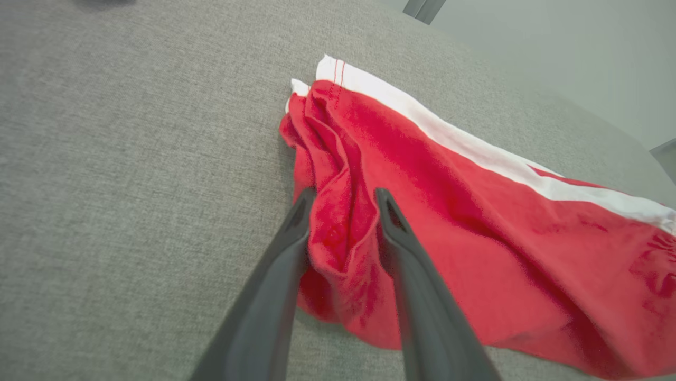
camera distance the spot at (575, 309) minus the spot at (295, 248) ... 0.060 meters.
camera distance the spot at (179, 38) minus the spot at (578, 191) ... -0.024 meters.
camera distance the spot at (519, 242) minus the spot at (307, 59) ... -0.047 meters.
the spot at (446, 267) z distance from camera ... 0.129 meters.
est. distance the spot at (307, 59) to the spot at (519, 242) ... 0.180 meters.
